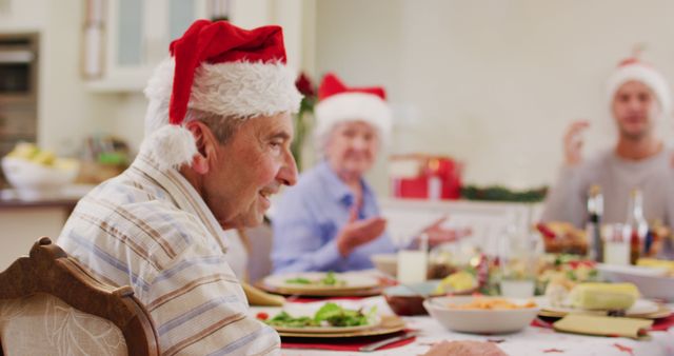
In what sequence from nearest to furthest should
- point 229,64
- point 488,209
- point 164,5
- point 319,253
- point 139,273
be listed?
point 139,273 < point 229,64 < point 319,253 < point 488,209 < point 164,5

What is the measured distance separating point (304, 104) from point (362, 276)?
8.15ft

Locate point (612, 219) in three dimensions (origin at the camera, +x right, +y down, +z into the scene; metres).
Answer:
(1.26, 0.19, 3.72)

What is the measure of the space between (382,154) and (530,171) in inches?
42.7

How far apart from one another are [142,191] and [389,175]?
4647mm

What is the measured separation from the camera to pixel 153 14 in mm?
5672

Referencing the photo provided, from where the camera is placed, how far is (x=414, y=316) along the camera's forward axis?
5.32 ft

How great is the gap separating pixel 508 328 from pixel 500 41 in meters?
4.20

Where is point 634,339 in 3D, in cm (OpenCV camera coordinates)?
(52, 28, 143)

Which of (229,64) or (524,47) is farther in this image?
(524,47)

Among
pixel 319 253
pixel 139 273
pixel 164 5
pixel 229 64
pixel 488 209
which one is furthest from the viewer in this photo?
pixel 164 5

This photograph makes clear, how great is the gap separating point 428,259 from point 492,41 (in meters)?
3.47

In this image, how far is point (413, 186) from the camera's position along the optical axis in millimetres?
5059

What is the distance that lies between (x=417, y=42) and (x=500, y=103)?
751 mm

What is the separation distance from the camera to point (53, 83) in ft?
18.9

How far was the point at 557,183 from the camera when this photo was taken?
3.86m

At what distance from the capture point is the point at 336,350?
1.28 m

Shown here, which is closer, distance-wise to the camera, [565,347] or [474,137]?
[565,347]

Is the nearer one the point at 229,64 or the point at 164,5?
the point at 229,64

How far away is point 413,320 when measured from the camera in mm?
1580

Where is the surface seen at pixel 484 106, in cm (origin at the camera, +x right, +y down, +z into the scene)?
(99, -48, 541)

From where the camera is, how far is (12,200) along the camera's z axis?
151 inches

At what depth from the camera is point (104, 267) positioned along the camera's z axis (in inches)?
42.1
